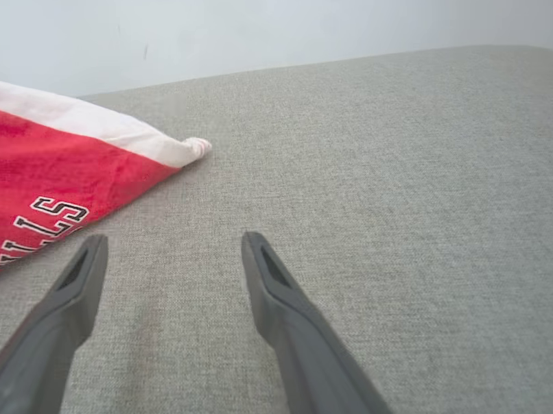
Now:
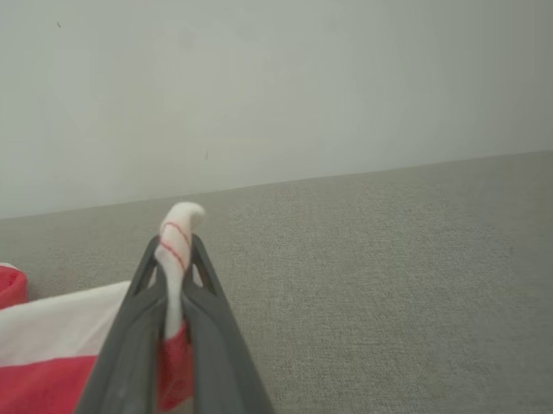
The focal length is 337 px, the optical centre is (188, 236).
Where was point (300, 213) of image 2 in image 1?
[228, 94]
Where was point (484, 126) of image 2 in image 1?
[429, 22]
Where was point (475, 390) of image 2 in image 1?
[365, 230]
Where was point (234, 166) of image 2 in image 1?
[175, 63]
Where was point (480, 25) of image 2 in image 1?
out of view
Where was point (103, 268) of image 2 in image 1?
hidden
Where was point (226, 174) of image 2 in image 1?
[166, 73]
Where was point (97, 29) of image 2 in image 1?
out of view
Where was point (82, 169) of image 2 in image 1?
[5, 68]
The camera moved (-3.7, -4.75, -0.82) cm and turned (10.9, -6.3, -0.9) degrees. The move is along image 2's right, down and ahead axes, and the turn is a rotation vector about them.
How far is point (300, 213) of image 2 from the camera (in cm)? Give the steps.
Same point in image 1: (228, 94)
Lens distortion: small
With the camera's turn undone = (228, 94) rotated by (-10.9, 6.3, 0.9) degrees = (264, 164)
Disparity in y = 164 - 213 = -49 px
Pixels from centre = 164 - 236 = -72 px
Depth = (focal length · move down - pixels from centre · move ahead) / disparity = (337 · (-4.75) - (-72) · (-0.82)) / (-49) = (-1600.75 - 59.04) / (-49) = -1659.79 / (-49) = 33.9 cm
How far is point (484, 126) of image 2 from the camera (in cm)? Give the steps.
Same point in image 1: (429, 22)
Lens distortion: too large to triangulate
Depth by eye ≈ 48.6 cm
